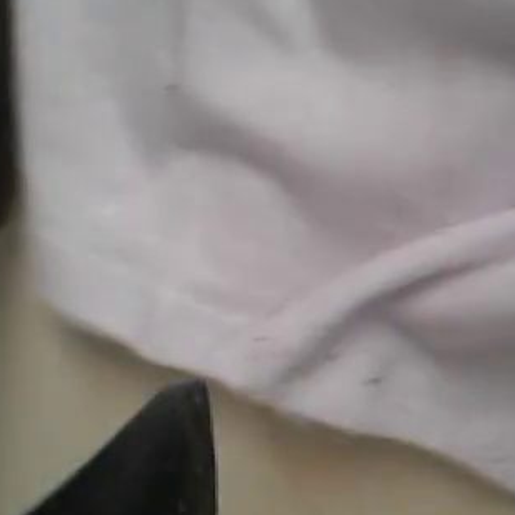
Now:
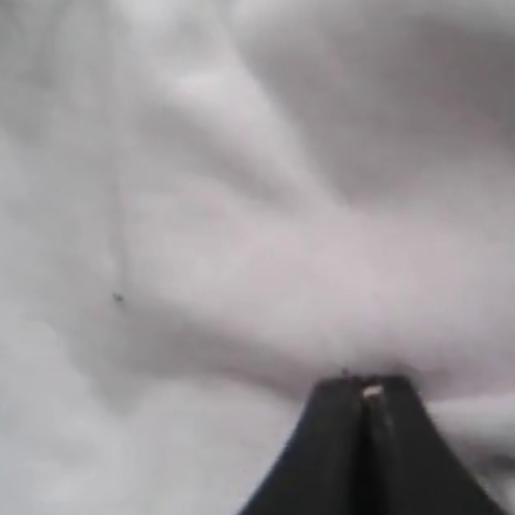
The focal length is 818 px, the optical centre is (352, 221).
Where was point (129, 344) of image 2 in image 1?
[179, 123]
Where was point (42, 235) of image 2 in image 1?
[132, 37]
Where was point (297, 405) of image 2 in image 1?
[287, 182]
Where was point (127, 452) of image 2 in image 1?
[161, 195]
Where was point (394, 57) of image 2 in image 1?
out of view
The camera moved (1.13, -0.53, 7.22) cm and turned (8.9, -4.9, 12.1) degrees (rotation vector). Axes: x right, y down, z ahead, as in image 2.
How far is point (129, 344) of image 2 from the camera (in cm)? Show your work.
Match in image 1: (179, 123)
Lens distortion: small
Corrected for the turn = (179, 123) rotated by (-8.9, 4.9, -12.1) degrees = (248, 281)
Parallax in x = 248 - 129 = 119 px
Pixels from centre = 248 - 352 = -104 px
Depth = (focal length * move right - pixels from centre * move ahead) / parallax = (818 * 1.13 - (-104) * 7.22) / 119 = (924.34 - (-750.88)) / 119 = 1675.22 / 119 = 14.1 cm
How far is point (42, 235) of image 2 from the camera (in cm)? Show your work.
Match in image 1: (132, 37)
Lens distortion: small
Corrected for the turn = (132, 37) rotated by (-8.9, 4.9, -12.1) degrees = (189, 209)
Parallax in x = 189 - 42 = 147 px
Pixels from centre = 189 - 352 = -163 px
Depth = (focal length * move right - pixels from centre * move ahead) / parallax = (818 * 1.13 - (-163) * 7.22) / 147 = (924.34 - (-1176.86)) / 147 = 2101.2 / 147 = 14.3 cm
